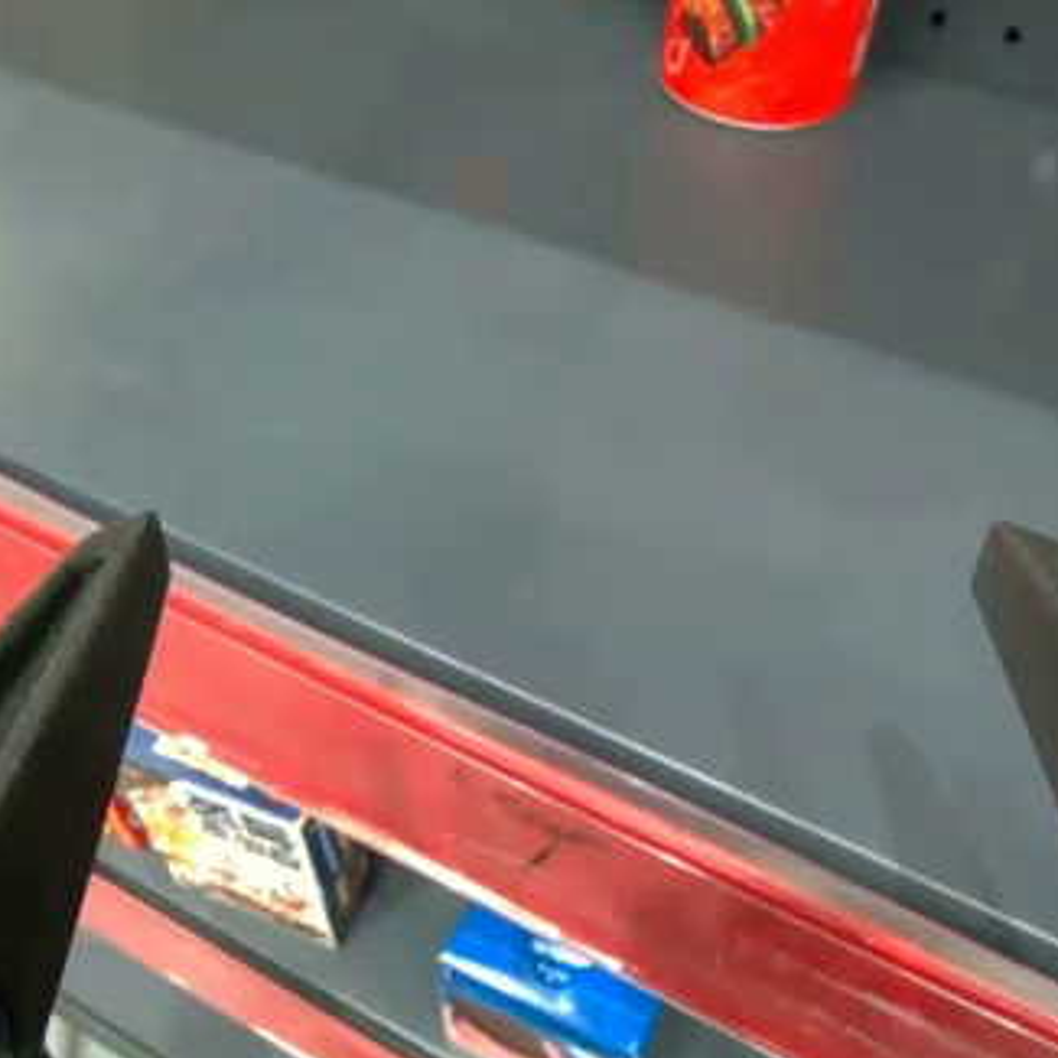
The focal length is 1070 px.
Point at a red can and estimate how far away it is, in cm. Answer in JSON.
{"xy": [756, 53], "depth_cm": 35.7}
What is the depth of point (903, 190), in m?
0.337
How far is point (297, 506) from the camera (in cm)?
25.4
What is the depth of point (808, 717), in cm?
21.6
